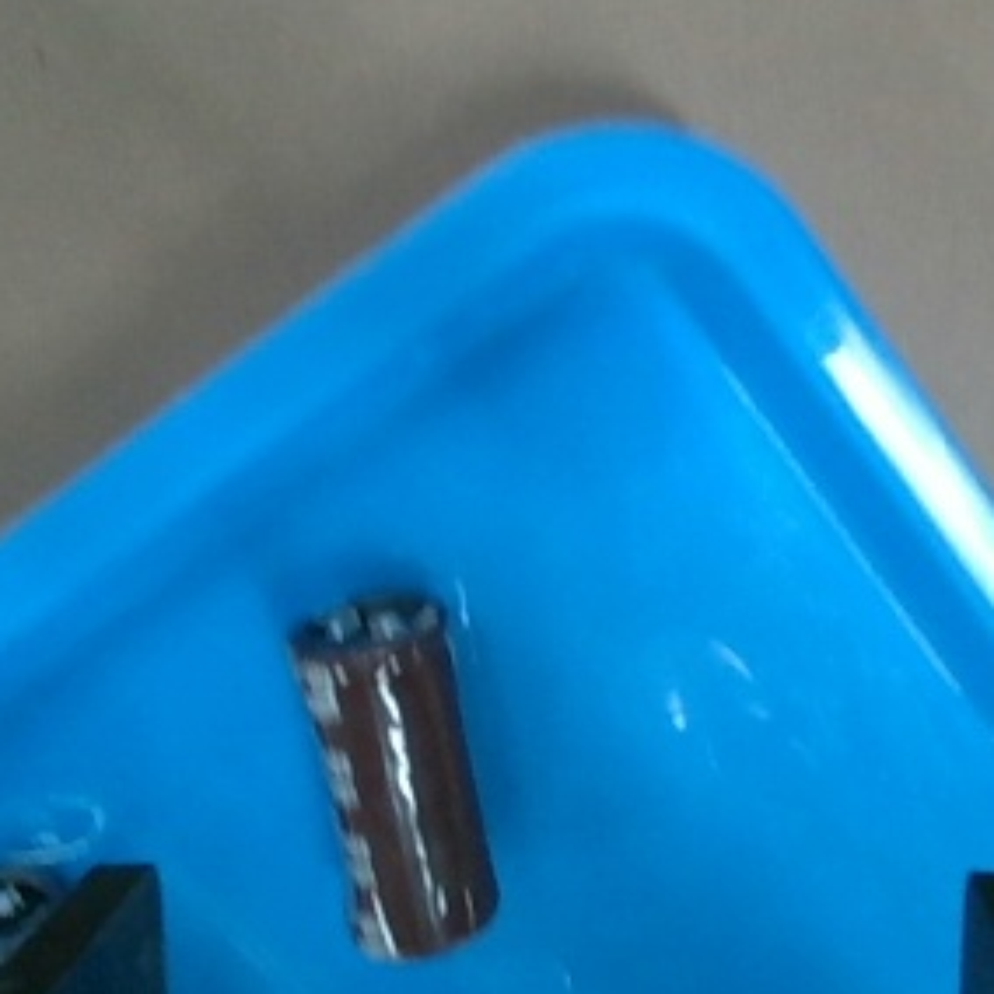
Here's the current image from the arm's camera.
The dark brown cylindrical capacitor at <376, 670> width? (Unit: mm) The breadth of the dark brown cylindrical capacitor at <376, 670> is about 24 mm.
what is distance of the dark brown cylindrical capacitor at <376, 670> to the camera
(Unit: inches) The dark brown cylindrical capacitor at <376, 670> lies at roughly 9.2 in from the camera.
